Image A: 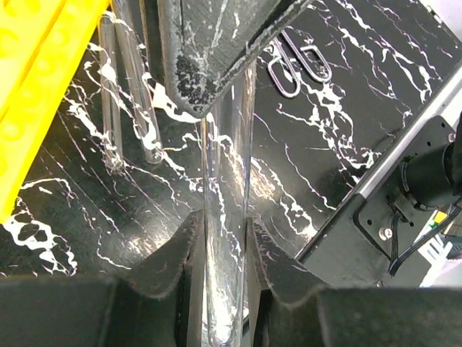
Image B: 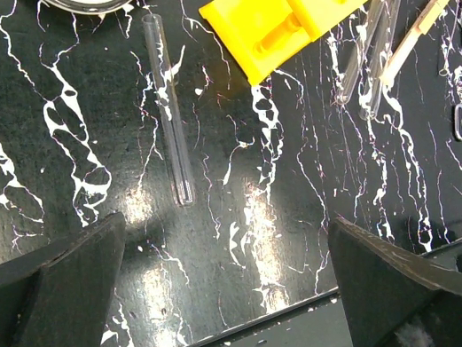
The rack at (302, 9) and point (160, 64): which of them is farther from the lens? point (160, 64)
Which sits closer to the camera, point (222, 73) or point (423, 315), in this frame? point (423, 315)
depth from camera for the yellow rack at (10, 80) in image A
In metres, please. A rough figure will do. about 0.21 m
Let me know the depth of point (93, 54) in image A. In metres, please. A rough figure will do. about 0.33 m
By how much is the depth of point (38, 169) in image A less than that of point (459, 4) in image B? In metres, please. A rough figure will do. 0.17 m
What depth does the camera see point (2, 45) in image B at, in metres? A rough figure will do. about 0.23 m
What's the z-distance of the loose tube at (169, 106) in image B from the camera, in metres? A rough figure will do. about 0.27 m
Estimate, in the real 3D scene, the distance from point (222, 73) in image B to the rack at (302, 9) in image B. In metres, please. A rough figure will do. about 0.09 m
